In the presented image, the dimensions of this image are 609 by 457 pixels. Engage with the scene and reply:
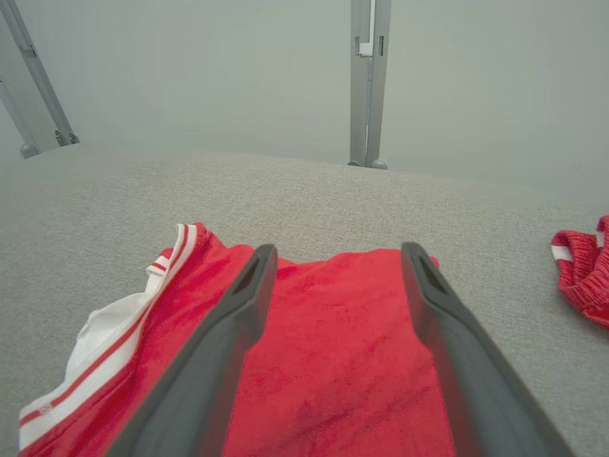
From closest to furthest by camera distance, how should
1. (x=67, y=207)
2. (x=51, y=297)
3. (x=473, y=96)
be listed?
1. (x=51, y=297)
2. (x=67, y=207)
3. (x=473, y=96)

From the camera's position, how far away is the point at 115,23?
0.70 m

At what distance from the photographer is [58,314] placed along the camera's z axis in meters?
0.25

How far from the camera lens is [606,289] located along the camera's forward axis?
19.3cm

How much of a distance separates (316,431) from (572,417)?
0.497ft

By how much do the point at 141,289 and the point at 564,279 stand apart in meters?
0.34

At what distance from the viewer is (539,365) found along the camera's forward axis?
189mm

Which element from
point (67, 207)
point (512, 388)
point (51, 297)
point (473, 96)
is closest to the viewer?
point (512, 388)

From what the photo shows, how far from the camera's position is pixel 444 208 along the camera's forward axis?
332 millimetres

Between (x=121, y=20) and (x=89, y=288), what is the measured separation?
2.295 feet

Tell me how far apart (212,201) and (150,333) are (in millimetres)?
191

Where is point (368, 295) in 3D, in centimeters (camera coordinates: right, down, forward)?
(4.4, 4.7, 21.5)

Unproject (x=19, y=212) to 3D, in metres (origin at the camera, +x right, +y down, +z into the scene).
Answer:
(-0.339, -0.019, 0.379)

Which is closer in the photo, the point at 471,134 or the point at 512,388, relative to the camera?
the point at 512,388

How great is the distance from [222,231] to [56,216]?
0.681 feet

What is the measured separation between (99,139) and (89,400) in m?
1.03

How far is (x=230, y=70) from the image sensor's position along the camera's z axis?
67.7cm

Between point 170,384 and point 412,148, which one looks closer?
point 170,384

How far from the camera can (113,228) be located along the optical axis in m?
0.34

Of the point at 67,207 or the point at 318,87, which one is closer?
the point at 67,207

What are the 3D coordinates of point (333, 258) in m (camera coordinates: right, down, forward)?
(0.024, 0.025, 0.254)

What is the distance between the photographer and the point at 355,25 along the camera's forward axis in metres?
0.54

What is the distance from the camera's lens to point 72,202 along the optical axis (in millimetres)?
388
